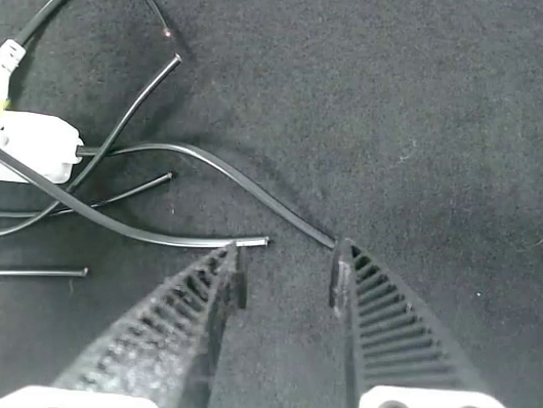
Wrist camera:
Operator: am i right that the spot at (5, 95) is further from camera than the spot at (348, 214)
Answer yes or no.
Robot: Yes.
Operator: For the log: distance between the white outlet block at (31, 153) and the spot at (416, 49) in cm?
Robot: 17.8 cm.
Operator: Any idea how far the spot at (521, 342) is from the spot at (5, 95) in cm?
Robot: 25.8 cm.
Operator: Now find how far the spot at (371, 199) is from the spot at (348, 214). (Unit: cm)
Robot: 1.2 cm.
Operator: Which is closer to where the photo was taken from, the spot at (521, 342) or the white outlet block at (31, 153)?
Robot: The spot at (521, 342).
